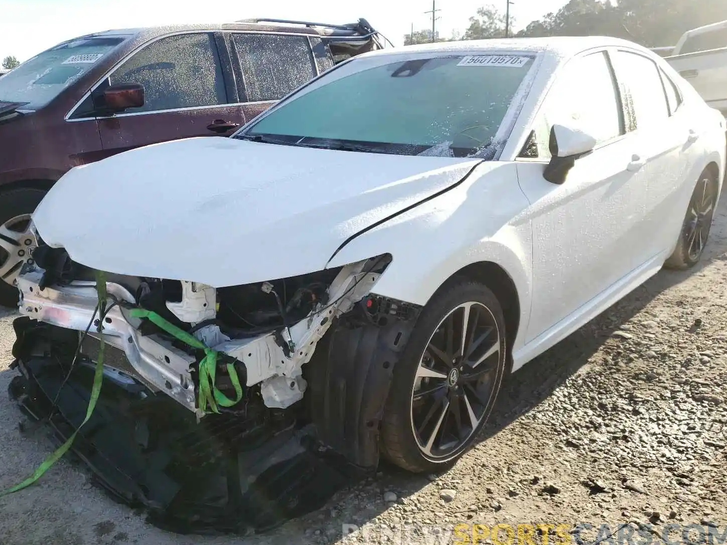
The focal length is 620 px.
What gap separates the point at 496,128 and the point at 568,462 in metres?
1.51

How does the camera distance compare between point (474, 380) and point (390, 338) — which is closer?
point (390, 338)

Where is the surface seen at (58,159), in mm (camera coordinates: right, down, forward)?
(-2147, -796, 4359)

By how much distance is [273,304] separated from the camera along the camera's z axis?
231cm

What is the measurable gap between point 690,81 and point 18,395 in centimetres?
771

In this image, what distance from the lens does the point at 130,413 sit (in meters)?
2.46

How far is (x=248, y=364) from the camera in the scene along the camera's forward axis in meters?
2.06

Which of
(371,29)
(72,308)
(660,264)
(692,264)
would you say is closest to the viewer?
(72,308)

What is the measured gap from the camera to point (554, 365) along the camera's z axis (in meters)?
3.55

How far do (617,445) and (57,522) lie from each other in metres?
2.35

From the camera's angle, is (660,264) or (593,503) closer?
(593,503)

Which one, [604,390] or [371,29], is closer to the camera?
[604,390]

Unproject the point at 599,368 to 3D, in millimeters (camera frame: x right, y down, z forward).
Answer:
(1318, 537, 3506)

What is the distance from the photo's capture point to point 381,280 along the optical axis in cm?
215

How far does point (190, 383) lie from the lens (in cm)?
208

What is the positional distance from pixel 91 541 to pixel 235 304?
992 mm

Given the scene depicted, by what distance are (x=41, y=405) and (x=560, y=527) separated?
2285 millimetres

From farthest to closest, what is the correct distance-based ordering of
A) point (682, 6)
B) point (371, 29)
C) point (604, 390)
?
point (682, 6) → point (371, 29) → point (604, 390)

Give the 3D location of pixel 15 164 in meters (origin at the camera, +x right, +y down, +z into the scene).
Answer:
(-2.35, -0.73, 4.17)

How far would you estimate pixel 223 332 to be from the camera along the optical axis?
7.10ft

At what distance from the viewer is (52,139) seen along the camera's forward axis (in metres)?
4.33

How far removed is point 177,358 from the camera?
212 centimetres

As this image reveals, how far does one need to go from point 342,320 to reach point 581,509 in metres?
1.20
